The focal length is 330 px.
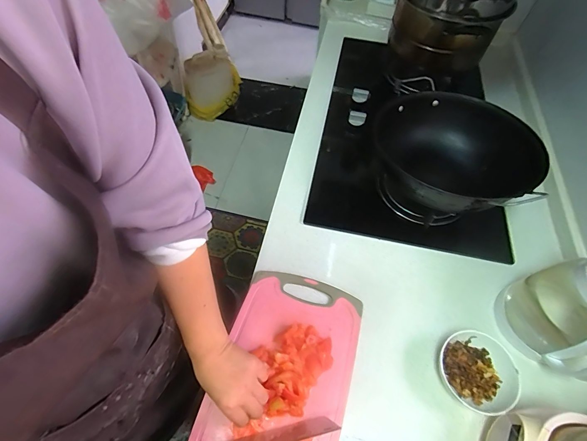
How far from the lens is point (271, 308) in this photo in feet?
1.869

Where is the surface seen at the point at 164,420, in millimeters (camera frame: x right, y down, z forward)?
(-203, 314, 518)

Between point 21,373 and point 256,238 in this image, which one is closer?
point 21,373

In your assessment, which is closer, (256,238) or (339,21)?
(339,21)

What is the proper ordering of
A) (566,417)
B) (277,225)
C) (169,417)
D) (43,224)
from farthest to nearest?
(277,225) > (169,417) > (566,417) > (43,224)

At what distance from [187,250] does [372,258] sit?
38.1 centimetres

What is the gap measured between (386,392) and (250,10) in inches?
106.89

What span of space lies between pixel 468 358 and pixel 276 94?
186.6cm

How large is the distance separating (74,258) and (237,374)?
0.285 meters

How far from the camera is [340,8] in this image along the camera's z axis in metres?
1.127

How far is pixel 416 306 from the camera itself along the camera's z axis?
0.572m

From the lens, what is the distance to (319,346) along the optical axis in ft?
1.740

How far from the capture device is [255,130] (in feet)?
6.037

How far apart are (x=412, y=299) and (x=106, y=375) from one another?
1.540ft

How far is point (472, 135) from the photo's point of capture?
667mm

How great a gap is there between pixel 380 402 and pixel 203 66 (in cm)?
174.4

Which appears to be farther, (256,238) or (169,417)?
(256,238)

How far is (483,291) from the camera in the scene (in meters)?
0.600

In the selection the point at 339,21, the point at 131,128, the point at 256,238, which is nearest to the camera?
the point at 131,128

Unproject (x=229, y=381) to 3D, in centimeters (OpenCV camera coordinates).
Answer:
(-8.1, 20.4, 41.8)

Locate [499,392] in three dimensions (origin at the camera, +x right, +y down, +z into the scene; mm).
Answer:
(306, 254, 488)

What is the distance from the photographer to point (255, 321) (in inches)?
21.80

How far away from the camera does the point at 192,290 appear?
0.401 m
